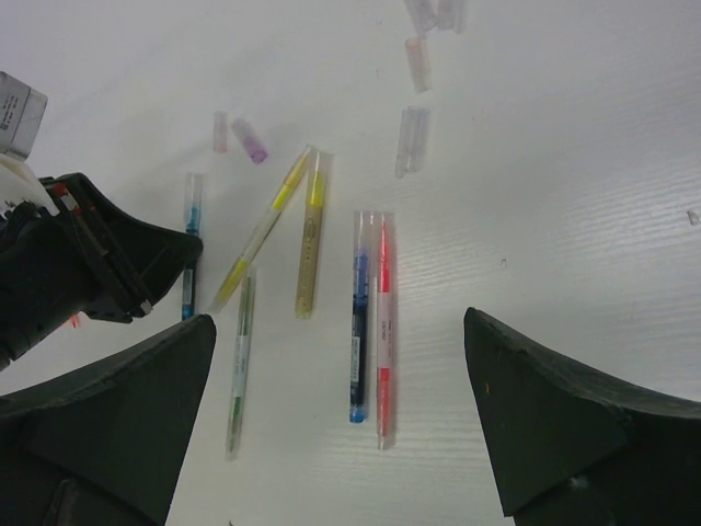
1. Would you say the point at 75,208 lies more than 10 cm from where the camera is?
yes
